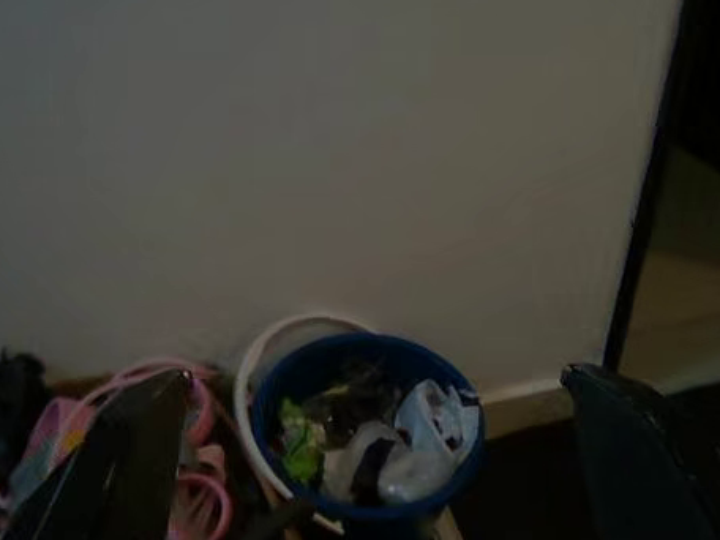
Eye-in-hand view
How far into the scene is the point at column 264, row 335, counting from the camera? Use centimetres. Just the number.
79.4
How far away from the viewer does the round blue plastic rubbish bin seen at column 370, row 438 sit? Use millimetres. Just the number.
757
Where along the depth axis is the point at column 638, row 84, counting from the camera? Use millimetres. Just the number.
796
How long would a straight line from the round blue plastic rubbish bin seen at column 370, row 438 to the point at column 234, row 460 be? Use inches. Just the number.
6.3
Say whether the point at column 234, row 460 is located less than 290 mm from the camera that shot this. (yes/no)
no
